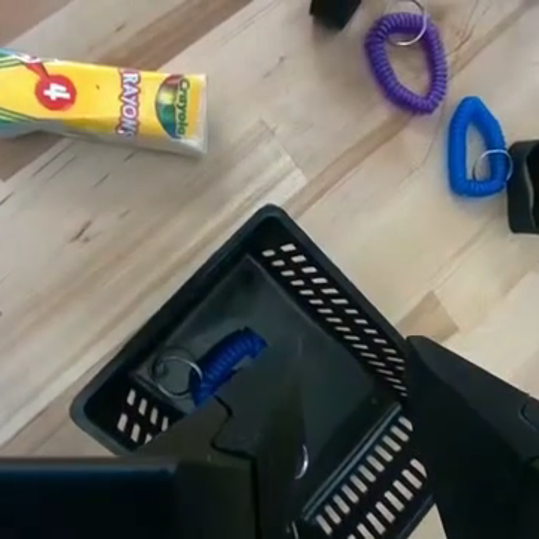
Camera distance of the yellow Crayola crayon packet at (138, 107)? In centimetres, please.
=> 20.8 centimetres
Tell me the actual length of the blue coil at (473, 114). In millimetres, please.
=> 56 millimetres
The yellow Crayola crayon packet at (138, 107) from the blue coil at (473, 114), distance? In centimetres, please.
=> 18.6 centimetres
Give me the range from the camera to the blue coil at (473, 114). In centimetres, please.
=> 28.2 centimetres
